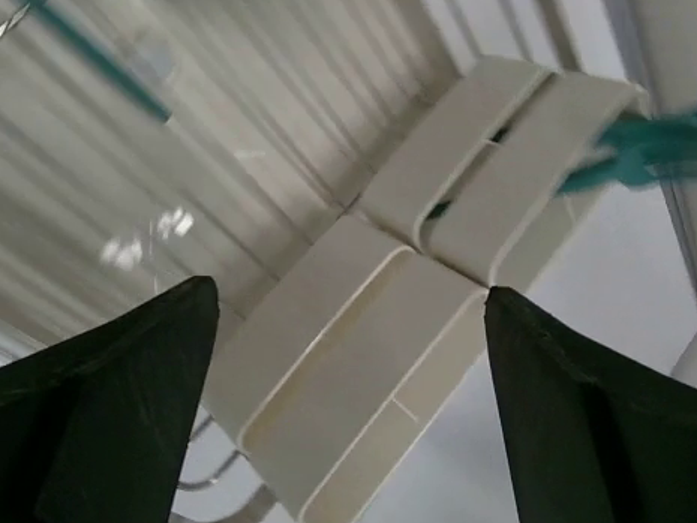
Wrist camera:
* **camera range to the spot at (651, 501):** 2.3 inches
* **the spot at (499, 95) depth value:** 12.2 inches
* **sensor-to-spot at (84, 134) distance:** 11.6 inches
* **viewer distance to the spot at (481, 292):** 10.1 inches
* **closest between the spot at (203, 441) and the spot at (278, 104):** The spot at (278, 104)
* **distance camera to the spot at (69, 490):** 3.2 inches
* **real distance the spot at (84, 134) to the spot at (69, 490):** 9.9 inches
